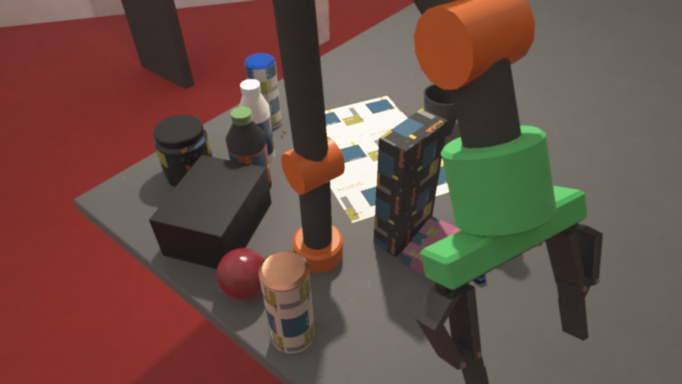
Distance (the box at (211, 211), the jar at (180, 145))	0.146 m.
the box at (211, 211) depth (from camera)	0.662 m.
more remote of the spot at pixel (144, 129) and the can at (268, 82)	The spot at pixel (144, 129).
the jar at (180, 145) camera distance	0.745 m.
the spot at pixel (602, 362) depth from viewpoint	0.578 m.
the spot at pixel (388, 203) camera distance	0.641 m.
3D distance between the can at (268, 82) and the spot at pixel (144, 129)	1.424 m.
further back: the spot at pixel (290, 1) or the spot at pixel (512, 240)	The spot at pixel (290, 1).
